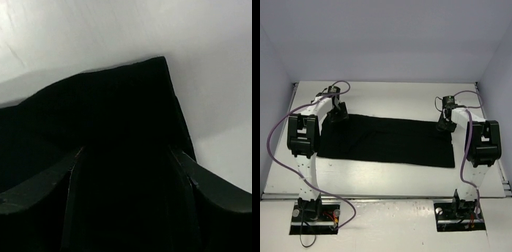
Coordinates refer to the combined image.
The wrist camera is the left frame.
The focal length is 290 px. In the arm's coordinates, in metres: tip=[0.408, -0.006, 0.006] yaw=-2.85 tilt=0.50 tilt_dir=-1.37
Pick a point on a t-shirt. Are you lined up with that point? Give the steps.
T-shirt: at (114, 102)
Going straight down, the gripper lands at: (125, 143)
Error right in the picture ~ -0.004 m
Error up in the picture ~ 0.023 m
Picture right, in the arm's axes = (cos(yaw), sin(yaw)) = (cos(-2.85), sin(-2.85)) = (-0.958, -0.287)
Picture up, in the arm's axes = (-sin(yaw), cos(yaw)) = (0.287, -0.958)
Move = error right * picture right + error up * picture up = -0.004 * (-0.958, -0.287) + 0.023 * (0.287, -0.958) = (0.010, -0.021) m
Target = tip + move = (0.408, -0.006) + (0.010, -0.021) = (0.418, -0.027) m
Length of the move = sqrt(0.010**2 + (-0.021)**2) = 0.023 m
Lined up (within 0.02 m)? 0.023 >= 0.02, so no
